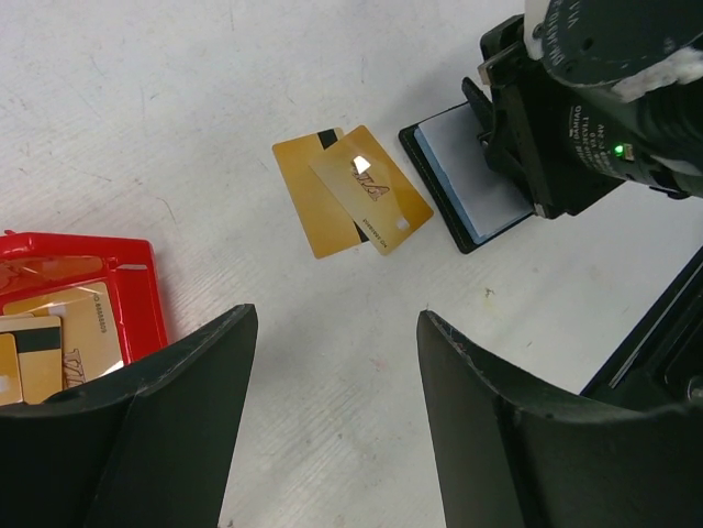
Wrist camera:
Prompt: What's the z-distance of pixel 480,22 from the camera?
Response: 35.9 cm

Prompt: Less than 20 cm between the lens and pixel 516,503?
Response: yes

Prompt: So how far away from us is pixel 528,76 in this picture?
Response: 19.8 cm

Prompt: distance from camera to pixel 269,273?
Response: 28.3 cm

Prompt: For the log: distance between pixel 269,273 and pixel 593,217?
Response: 27.0 cm

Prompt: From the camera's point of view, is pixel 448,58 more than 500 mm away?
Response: no

